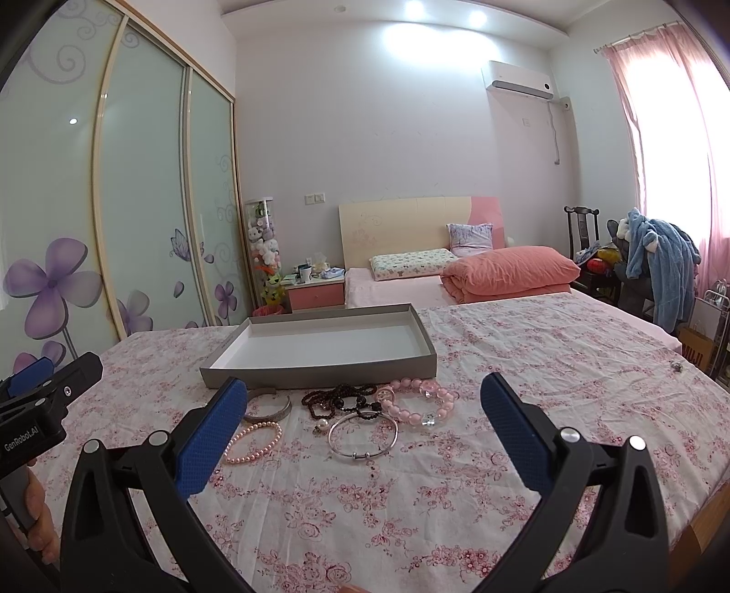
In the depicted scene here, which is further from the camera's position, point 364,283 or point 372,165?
point 372,165

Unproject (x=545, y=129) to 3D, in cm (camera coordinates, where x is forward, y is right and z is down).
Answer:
(217.0, 194.9, -180.1)

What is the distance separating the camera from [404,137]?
219.9cm

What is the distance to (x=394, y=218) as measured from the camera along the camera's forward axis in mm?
2324

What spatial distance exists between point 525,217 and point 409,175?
1.262m

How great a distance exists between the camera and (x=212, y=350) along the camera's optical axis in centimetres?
47.7

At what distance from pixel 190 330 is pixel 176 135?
1468 mm

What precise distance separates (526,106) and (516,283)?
7.710ft

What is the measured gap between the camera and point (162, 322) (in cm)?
116.8

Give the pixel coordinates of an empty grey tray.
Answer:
[319, 372]

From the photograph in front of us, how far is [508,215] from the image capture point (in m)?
2.420

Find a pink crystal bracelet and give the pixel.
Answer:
(418, 399)

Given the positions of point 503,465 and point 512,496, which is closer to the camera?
point 512,496

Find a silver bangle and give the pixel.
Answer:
[362,436]

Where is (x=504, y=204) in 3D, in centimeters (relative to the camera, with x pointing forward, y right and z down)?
(239.0, 135.2, -88.8)

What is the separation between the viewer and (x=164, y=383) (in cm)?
35.7

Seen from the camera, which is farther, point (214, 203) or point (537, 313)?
point (214, 203)

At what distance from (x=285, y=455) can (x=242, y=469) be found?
4.6cm

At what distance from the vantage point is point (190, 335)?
1.816 feet

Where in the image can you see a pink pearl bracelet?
(253, 441)

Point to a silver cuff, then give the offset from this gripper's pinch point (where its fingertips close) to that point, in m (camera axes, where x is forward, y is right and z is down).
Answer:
(269, 405), offset (0.185, -0.118, 0.098)

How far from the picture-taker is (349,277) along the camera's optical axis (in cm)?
216.4
